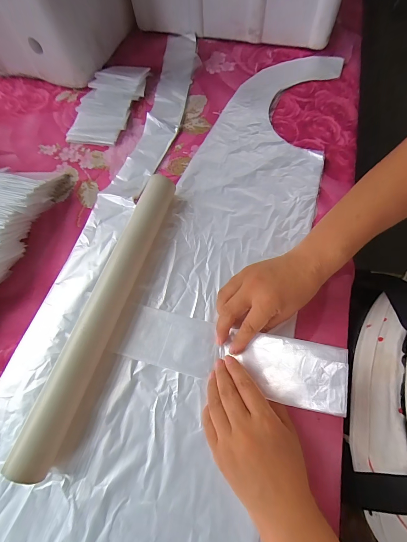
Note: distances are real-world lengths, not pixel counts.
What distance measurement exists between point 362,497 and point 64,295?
39.3cm

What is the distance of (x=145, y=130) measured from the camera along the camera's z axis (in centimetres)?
43.3

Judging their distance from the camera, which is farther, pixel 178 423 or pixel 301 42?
pixel 301 42

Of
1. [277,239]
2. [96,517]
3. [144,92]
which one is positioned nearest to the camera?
[96,517]

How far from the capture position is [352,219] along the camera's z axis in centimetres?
27.8

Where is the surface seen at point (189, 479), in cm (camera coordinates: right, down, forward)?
(-1.4, 20.2, 25.4)

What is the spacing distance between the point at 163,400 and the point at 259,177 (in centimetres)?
32.5

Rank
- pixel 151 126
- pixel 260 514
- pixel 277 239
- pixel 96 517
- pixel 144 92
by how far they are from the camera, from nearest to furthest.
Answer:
1. pixel 260 514
2. pixel 96 517
3. pixel 277 239
4. pixel 151 126
5. pixel 144 92

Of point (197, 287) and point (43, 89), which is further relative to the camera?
point (43, 89)

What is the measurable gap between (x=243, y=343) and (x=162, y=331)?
3.78 inches

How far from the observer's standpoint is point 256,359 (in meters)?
0.28

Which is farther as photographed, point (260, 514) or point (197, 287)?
point (197, 287)

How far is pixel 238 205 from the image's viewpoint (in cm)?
37.7

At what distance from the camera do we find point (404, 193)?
273mm

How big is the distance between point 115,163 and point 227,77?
0.27 m

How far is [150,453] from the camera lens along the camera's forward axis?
0.869 ft

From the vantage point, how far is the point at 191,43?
524 mm

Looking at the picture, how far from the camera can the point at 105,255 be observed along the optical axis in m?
0.35

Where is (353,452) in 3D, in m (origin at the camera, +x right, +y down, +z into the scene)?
(0.156, 0.188, 0.272)

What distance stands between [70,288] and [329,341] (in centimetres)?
32.1

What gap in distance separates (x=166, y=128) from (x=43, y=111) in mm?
244

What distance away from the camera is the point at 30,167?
431 mm

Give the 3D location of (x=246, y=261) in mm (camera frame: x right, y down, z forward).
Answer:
(56, -12, 341)
